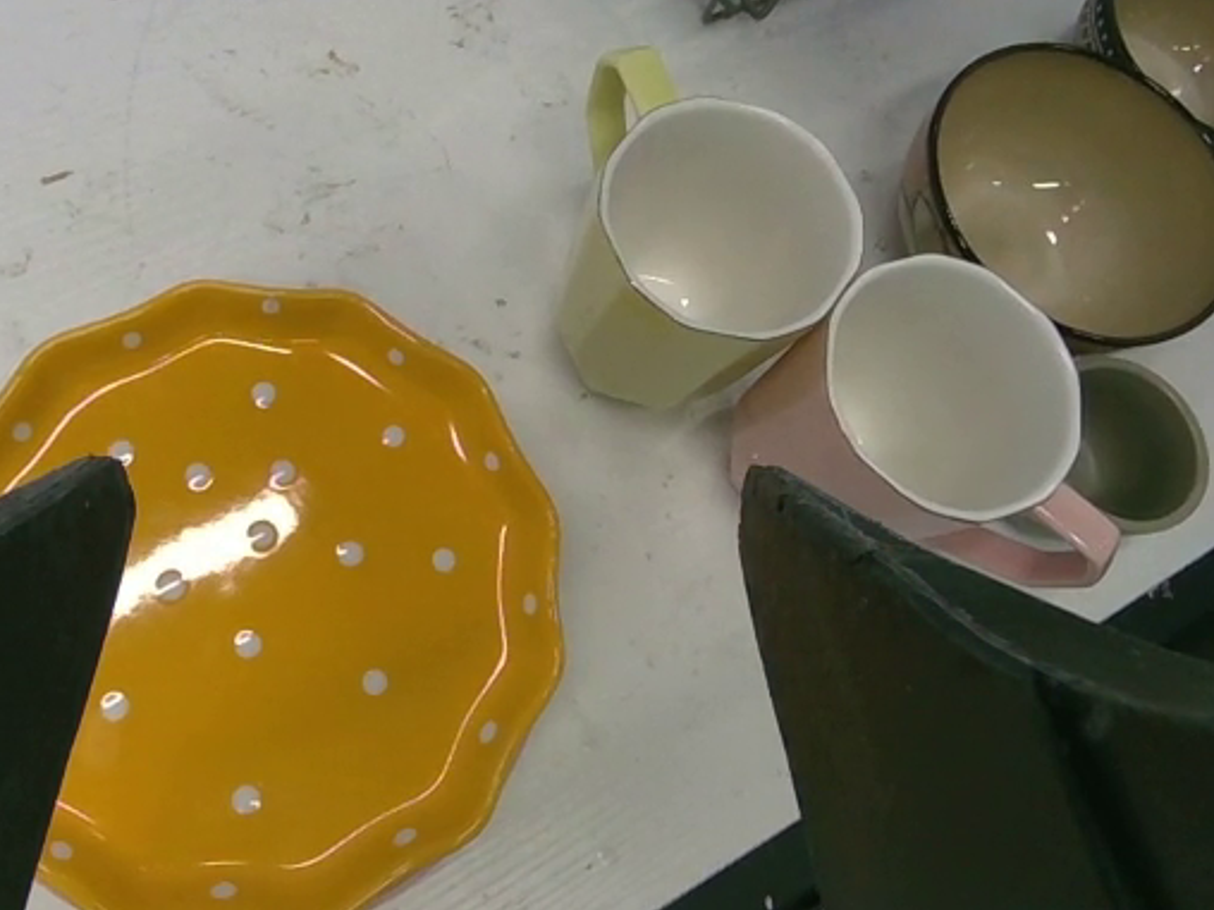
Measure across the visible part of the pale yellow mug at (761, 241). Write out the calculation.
Physical span ≈ 8.5 cm
Opposite edges: (587, 219), (861, 255)
Span in pixels = √((861 − 587)² + (255 − 219)²) = 276 px
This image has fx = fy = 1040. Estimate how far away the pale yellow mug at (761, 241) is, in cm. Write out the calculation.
Distance from the camera = focal length × physical span / span in pixels = 1040 × 8.5 / 276 = 32.0 cm
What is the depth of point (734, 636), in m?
0.389
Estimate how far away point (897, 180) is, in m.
0.463
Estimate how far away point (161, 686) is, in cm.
31.0
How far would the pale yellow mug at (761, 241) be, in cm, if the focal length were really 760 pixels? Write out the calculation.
Distance from the camera = focal length × physical span / span in pixels = 760 × 8.5 / 276 = 23.4 cm
